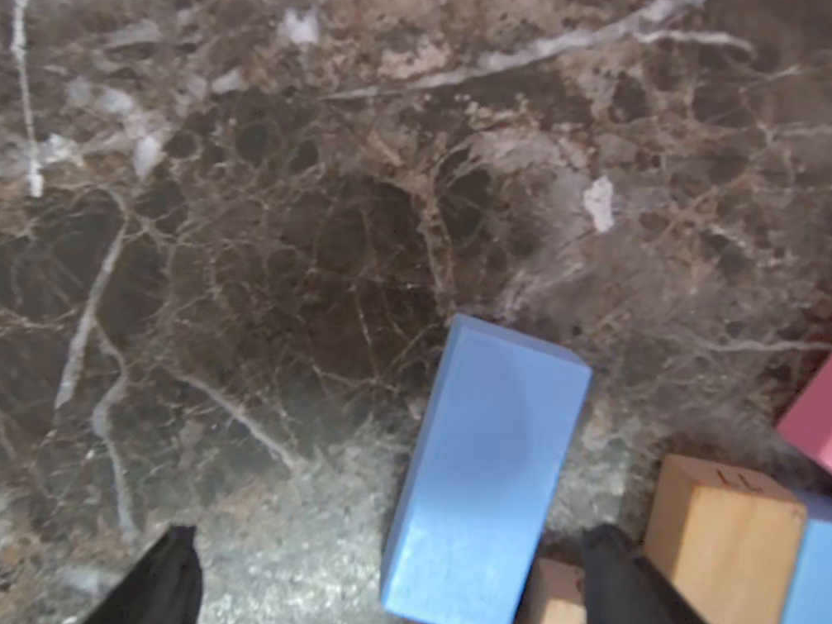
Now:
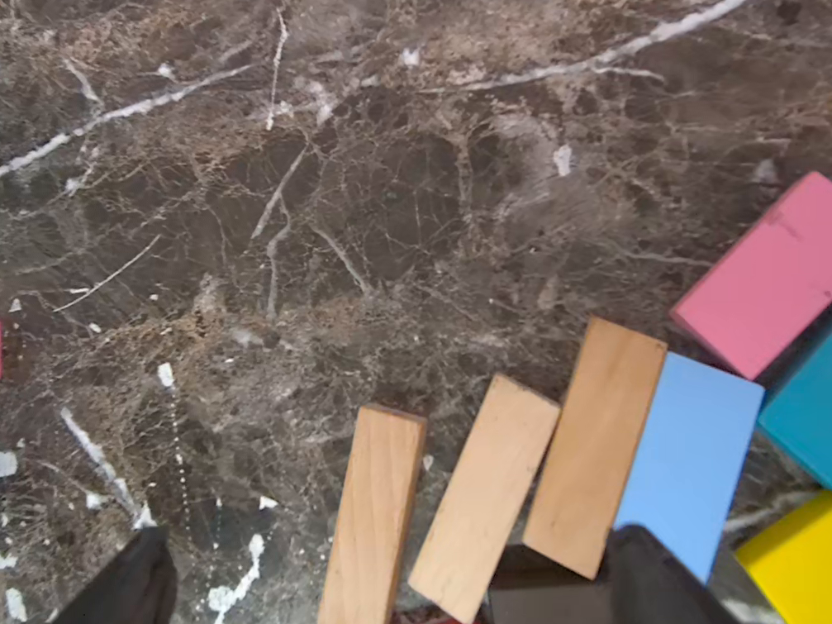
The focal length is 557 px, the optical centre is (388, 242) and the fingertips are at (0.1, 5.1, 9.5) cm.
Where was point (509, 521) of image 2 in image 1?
out of view
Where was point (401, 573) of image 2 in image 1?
out of view
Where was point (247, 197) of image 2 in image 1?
[27, 334]
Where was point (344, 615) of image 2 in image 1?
out of view
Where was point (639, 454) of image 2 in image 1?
out of view
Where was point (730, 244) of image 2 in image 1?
out of view
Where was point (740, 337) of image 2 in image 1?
out of view
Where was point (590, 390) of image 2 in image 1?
[700, 590]
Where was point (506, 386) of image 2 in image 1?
[563, 590]
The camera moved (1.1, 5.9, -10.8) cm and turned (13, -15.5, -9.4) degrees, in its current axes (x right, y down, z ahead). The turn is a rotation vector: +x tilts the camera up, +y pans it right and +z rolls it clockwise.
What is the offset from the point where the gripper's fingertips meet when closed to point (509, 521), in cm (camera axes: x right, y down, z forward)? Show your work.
Match in image 1: out of view, so can't triangulate
Depth: about 18.8 cm
Right of the camera: about 4.1 cm
Down from the camera: about 8.8 cm
Offset = (right, down, depth) - fingertips = (4.1, 8.8, 18.8) - (0.1, 5.1, 9.5) = (4.0, 3.7, 9.3) cm
Between the fingers? no
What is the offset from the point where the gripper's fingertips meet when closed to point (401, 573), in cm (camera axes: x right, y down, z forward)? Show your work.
Match in image 1: out of view, so can't triangulate
Depth: about 20.8 cm
Right of the camera: about 0.5 cm
Down from the camera: about 11.5 cm
Offset = (right, down, depth) - fingertips = (0.5, 11.5, 20.8) - (0.1, 5.1, 9.5) = (0.4, 6.4, 11.3) cm
Between the fingers? no
